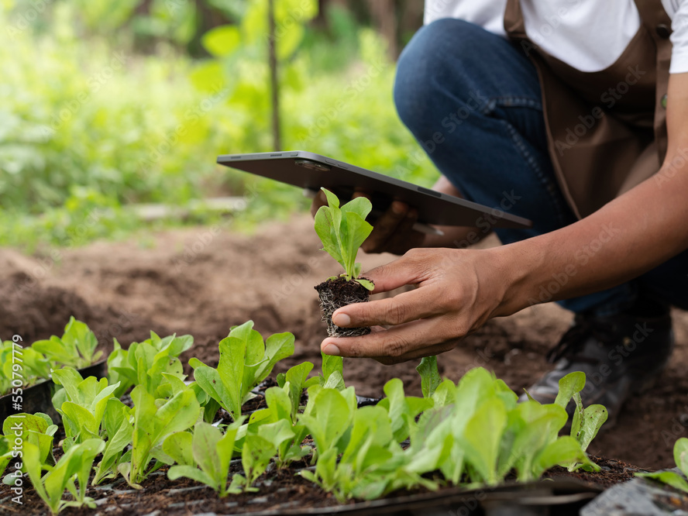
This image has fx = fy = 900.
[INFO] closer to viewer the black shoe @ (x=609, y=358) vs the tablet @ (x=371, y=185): The tablet.
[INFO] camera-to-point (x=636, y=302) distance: 86.8cm.
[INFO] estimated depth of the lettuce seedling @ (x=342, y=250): 54.6cm.
